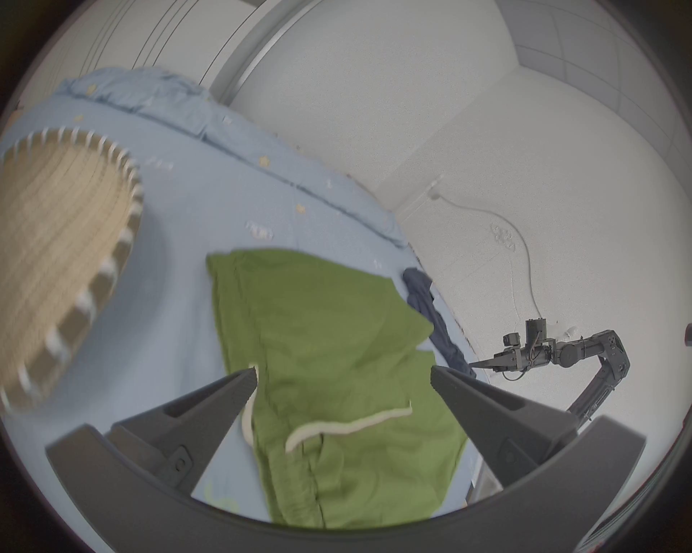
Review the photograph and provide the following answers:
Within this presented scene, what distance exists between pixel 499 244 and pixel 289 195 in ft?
3.952

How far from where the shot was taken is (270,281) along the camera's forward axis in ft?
0.740

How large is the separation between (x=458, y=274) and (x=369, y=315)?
1061 mm

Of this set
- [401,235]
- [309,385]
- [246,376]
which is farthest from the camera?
[401,235]

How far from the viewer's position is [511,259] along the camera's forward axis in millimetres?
886

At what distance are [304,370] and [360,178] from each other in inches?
74.18

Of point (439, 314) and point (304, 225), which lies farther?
point (439, 314)

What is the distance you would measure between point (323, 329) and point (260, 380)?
0.085 m

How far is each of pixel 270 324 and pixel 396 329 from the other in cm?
30.4

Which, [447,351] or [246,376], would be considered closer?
[246,376]

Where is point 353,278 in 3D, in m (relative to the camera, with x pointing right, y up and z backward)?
(0.016, -0.003, -0.401)

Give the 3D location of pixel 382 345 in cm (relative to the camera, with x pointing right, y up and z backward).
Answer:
(6.6, -12.3, -32.0)

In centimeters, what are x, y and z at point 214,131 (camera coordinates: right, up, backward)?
(-33.3, 36.9, -33.6)

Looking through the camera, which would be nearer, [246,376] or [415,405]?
[246,376]

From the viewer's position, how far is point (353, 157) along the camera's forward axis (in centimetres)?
151.4

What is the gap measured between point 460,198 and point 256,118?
5.260 feet

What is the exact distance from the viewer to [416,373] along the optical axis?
1.194 ft

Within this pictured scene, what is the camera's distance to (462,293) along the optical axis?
1067 mm

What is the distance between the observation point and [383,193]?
1.785 meters

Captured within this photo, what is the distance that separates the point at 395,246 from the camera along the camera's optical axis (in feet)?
3.289

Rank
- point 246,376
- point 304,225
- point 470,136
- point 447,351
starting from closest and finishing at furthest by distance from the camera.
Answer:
1. point 246,376
2. point 304,225
3. point 447,351
4. point 470,136

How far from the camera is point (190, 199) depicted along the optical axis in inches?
8.67

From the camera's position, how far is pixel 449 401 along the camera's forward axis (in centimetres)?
7.2
